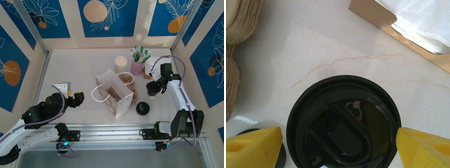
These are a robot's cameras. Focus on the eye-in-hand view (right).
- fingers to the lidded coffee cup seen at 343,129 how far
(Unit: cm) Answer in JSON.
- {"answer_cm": 0.6}
